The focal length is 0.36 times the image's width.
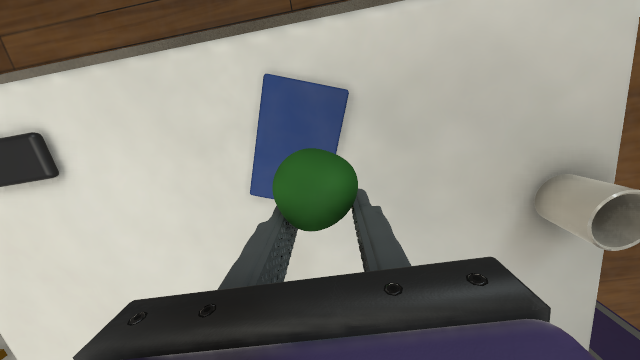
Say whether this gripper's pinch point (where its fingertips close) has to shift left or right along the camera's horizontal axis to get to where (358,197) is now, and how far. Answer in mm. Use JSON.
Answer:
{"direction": "right", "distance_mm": 23}

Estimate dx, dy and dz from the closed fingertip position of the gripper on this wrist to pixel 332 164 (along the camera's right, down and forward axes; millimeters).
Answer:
(4, -30, -50)

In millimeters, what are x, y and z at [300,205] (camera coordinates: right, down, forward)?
(-10, 14, 132)

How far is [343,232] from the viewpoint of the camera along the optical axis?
1.105 feet

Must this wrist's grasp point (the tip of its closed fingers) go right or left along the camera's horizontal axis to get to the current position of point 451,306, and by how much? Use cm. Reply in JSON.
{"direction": "right", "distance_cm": 2.7}

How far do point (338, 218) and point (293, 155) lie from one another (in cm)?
4.5

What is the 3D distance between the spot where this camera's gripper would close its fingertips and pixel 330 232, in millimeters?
162

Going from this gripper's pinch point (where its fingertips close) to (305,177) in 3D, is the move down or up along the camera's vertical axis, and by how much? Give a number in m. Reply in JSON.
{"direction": "up", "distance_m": 0.023}

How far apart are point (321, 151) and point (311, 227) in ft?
0.145

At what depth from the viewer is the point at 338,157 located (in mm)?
141

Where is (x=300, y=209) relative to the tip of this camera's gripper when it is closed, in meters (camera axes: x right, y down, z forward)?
(-0.013, -0.006, -0.052)

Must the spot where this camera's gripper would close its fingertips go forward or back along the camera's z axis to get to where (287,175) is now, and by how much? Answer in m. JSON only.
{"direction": "back", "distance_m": 0.046}

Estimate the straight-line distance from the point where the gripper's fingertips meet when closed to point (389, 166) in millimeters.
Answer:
156

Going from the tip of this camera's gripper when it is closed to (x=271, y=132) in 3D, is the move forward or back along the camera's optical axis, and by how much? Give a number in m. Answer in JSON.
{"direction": "forward", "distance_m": 0.111}

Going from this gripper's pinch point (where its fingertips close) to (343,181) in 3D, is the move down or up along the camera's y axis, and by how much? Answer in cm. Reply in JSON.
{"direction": "up", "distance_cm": 2.1}

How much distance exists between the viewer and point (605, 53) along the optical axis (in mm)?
268

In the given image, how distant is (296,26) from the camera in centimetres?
27.3

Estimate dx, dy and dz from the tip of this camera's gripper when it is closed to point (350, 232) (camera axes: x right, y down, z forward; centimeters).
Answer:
(3.9, 5.0, 15.2)

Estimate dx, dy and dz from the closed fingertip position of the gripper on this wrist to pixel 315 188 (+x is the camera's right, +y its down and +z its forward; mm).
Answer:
(-5, -17, -55)

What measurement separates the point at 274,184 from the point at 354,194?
1.87 inches
